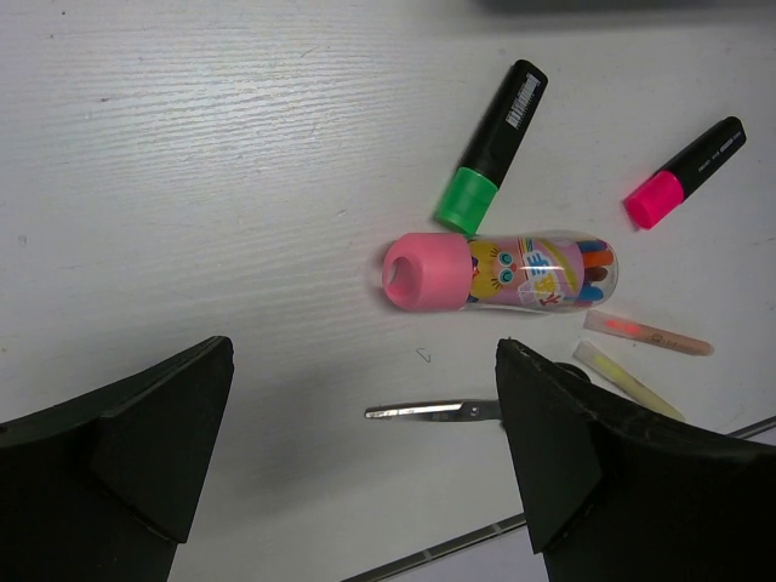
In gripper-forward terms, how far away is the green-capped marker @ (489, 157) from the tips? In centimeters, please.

It's 14.9 centimeters.

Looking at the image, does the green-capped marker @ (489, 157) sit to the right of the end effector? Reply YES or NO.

YES

